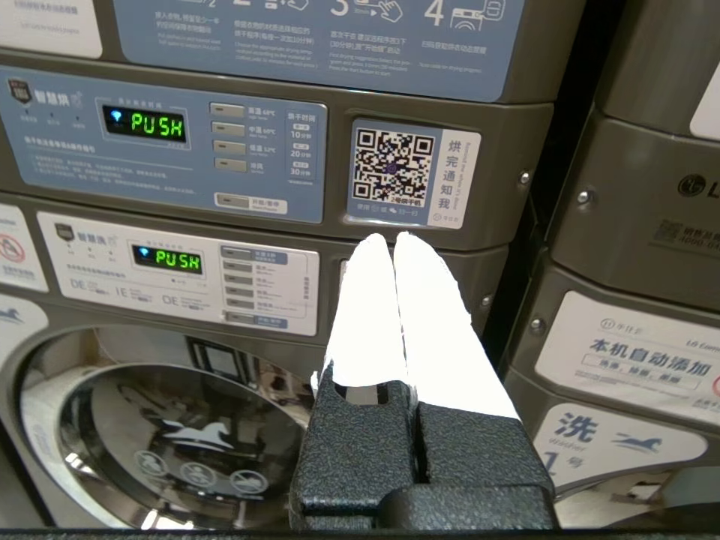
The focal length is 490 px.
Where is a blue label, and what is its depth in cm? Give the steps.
Position in the image: (424, 47)
Endpoints: (124, 51), (512, 51)
Apparent size = 512 - 124 = 388 px
Physical size ≈ 28.2 cm
Distance = focal length * physical size / apparent size = 490 * 28.2 / 388 = 35.6 cm
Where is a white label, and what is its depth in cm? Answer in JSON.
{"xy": [688, 370], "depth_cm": 42.9}
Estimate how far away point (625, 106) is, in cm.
34.5
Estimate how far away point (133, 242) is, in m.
0.469
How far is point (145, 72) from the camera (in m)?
0.371
